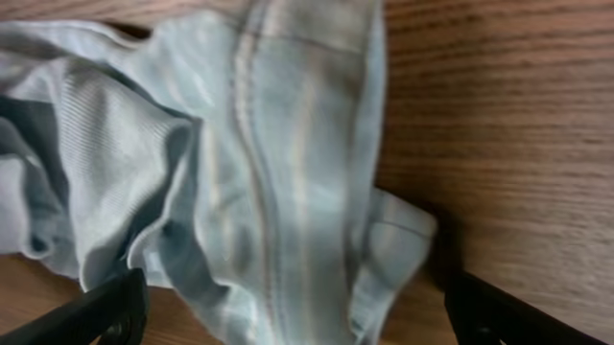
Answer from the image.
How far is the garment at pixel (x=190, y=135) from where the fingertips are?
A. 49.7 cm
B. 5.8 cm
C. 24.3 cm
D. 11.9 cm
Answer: B. 5.8 cm
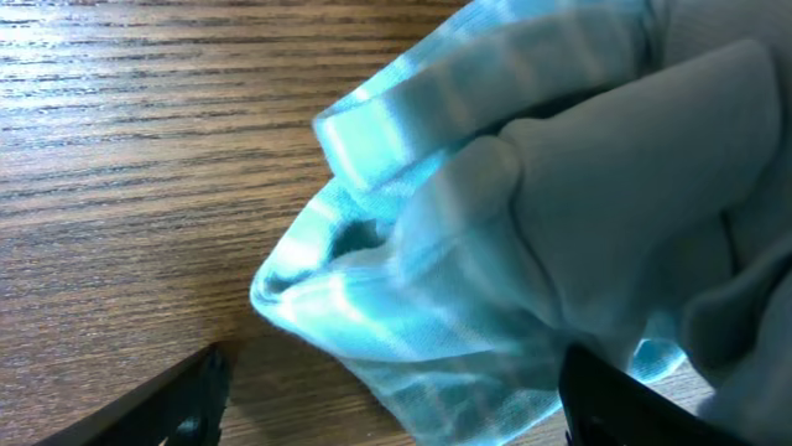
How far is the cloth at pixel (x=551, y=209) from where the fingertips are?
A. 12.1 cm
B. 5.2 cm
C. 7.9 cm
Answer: B. 5.2 cm
